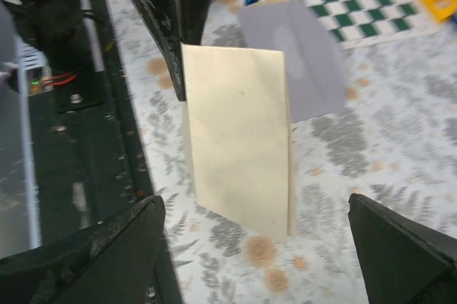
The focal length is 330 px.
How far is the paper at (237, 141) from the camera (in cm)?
16.8
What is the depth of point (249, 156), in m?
0.156
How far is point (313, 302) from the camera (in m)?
0.399
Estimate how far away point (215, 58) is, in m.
0.149
